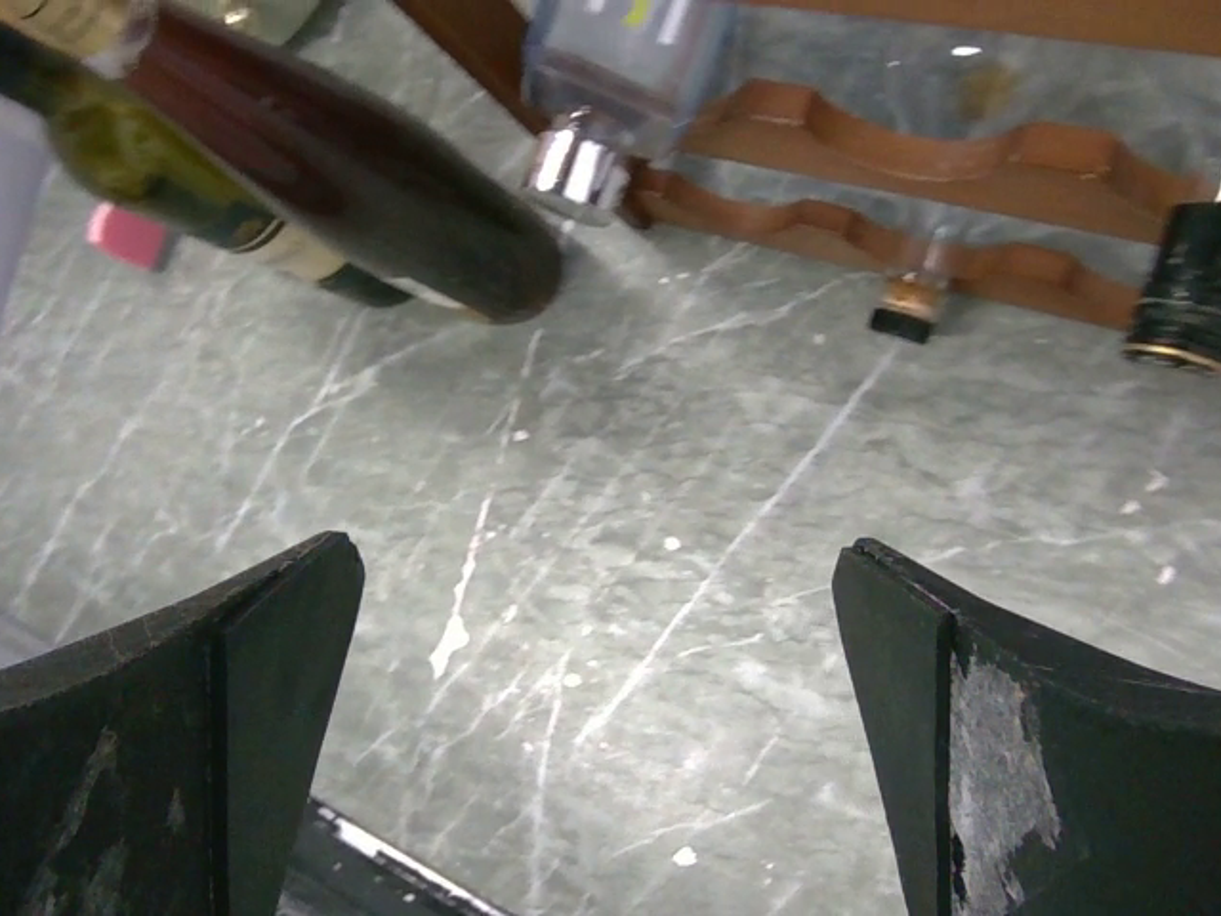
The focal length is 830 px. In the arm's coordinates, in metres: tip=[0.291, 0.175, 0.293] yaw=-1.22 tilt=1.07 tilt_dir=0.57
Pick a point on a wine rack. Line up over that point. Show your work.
Wine rack: pixel (1054, 172)
Spot straight below the gripper: (833, 572)
Gap right in the picture ≈ 0.095 m
Gap up in the picture ≈ 0.121 m
Picture right, in the arm's axes = (cos(yaw), sin(yaw)) = (cos(-1.22), sin(-1.22)) = (0.344, -0.939)
Picture up, in the arm's axes = (-sin(yaw), cos(yaw)) = (0.939, 0.344)
Move = gap right × picture right + gap up × picture up = 0.095 × (0.344, -0.939) + 0.121 × (0.939, 0.344) = (0.146, -0.048) m
New position = tip + move = (0.291, 0.175) + (0.146, -0.048) = (0.437, 0.127) m
Length of the move = √(0.146² + (-0.048)²) = 0.154 m
Lined up to begin with (within 0.02 m)? 0.154 ≥ 0.02, so no
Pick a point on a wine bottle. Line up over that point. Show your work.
Wine bottle: pixel (346, 163)
Spot straight below the gripper: (833, 572)
Gap right in the picture ≈ -0.159 m
Gap up in the picture ≈ 0.162 m
Picture right, in the arm's axes = (cos(yaw), sin(yaw)) = (cos(-1.22), sin(-1.22)) = (0.344, -0.939)
Picture up, in the arm's axes = (-sin(yaw), cos(yaw)) = (0.939, 0.344)
Move = gap right × picture right + gap up × picture up = -0.159 × (0.344, -0.939) + 0.162 × (0.939, 0.344) = (0.097, 0.205) m
New position = tip + move = (0.291, 0.175) + (0.097, 0.205) = (0.388, 0.380) m
Length of the move = √(0.097² + 0.205²) = 0.227 m
Lined up to begin with (within 0.02 m)? 0.227 ≥ 0.02, so no
